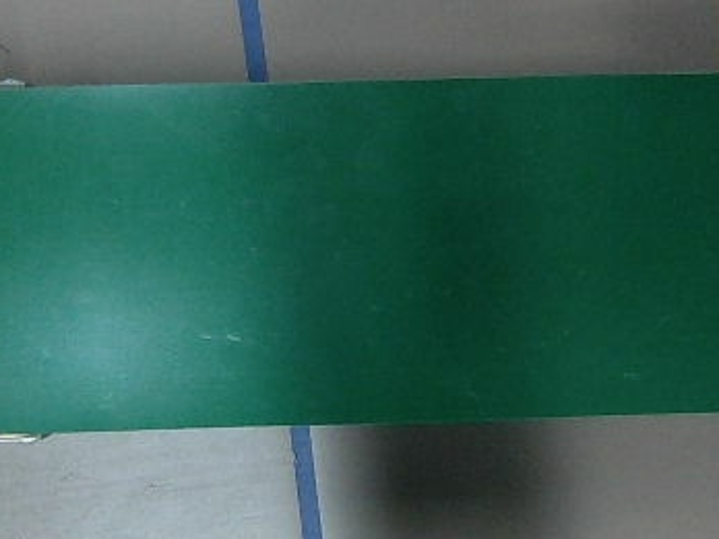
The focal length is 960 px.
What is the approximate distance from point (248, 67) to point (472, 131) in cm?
12.9

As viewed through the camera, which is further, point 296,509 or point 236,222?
point 296,509

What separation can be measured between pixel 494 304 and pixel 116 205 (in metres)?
0.17

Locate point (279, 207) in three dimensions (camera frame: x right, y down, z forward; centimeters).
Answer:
(-3.5, -2.7, 41.6)

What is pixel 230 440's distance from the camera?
1.596 ft

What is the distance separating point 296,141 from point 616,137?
140 millimetres

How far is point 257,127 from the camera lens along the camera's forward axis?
0.42 meters

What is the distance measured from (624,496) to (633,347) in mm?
111

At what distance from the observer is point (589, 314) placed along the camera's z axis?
0.42 metres

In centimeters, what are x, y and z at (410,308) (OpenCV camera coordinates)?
(2.2, 1.7, 41.9)

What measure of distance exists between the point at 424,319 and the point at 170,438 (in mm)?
156

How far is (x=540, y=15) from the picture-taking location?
489mm

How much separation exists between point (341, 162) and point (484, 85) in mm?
70

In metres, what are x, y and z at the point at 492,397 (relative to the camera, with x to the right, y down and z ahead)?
(0.059, 0.057, 0.420)

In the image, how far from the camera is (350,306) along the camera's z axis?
0.42 m

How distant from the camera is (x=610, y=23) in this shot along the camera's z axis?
0.49 m

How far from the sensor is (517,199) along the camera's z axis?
420 mm

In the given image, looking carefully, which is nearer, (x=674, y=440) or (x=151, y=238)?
(x=151, y=238)

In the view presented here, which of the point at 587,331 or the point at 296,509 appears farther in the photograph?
the point at 296,509

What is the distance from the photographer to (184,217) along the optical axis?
1.362ft

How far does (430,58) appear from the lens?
487 millimetres
